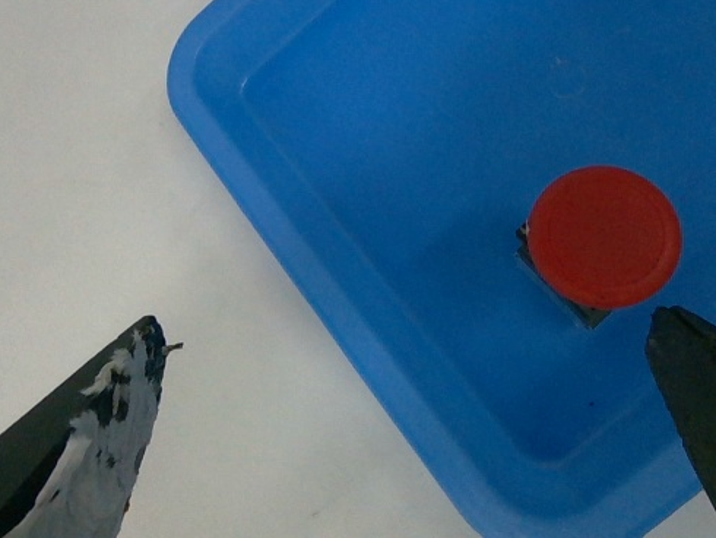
Query: In the photo, does the red button appear to the left of the hand?
Result: No.
Query: how far ahead of the gripper tips is the red button along its axis
No need to be exact. Reply in plain English.
Result: 0.05 metres along the approach axis.
